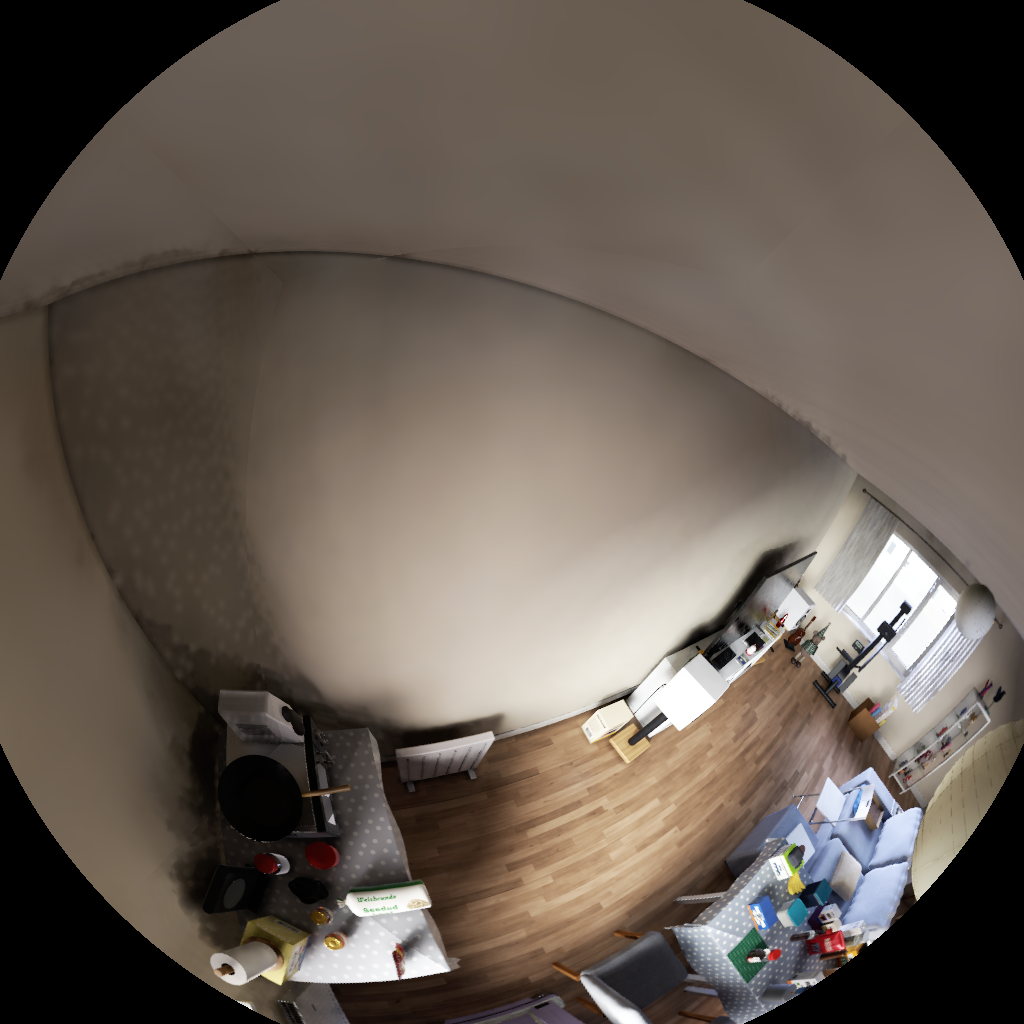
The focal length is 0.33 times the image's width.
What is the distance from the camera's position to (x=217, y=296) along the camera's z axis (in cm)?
34.1

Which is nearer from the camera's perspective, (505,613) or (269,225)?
(269,225)

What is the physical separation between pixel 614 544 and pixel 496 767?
5.728 feet

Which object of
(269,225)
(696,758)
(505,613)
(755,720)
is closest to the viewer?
(269,225)

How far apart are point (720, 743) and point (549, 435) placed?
309.0 cm

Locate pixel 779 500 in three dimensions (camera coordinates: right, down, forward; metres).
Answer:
(1.639, -0.070, 1.624)

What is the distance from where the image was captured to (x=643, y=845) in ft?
4.375

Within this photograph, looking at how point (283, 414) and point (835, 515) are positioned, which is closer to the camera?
point (283, 414)

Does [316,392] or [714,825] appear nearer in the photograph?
[316,392]

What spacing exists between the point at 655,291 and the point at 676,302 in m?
0.035

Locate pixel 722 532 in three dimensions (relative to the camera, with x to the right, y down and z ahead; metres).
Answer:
(1.047, 0.102, 1.460)

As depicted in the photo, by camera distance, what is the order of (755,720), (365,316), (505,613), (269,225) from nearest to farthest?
(269,225) → (365,316) → (505,613) → (755,720)

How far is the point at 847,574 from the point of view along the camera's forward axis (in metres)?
2.762

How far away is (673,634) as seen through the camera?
203.2 cm

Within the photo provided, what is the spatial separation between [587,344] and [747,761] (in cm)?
343.5

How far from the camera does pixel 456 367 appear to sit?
0.609 meters

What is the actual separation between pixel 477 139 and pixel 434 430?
23.50 inches

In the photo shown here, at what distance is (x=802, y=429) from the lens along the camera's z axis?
131.0 centimetres

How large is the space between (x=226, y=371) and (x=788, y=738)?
4519 mm

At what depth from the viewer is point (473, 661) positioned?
4.021ft

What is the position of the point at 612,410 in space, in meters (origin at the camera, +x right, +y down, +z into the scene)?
(0.254, -0.256, 0.805)

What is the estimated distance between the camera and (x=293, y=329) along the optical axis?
44.5 cm

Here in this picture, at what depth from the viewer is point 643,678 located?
2419mm
